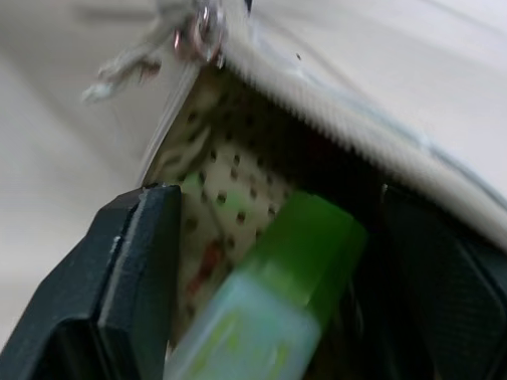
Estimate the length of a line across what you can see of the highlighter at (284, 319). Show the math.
True size ≈ 2.5 cm
Edges: (220, 285), (321, 339)
Size in the image = √((321 − 220)² + (339 − 285)²) = 115 px
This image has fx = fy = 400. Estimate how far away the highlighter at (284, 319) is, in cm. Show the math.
Distance from the camera = focal length × true size / size in the image = 400 × 2.5 / 115 = 8.7 cm
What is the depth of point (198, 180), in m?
0.110
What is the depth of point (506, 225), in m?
0.067
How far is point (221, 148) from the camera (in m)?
0.111
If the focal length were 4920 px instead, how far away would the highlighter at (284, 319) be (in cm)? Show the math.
Distance from the camera = focal length × true size / size in the image = 4920 × 2.5 / 115 = 107.0 cm
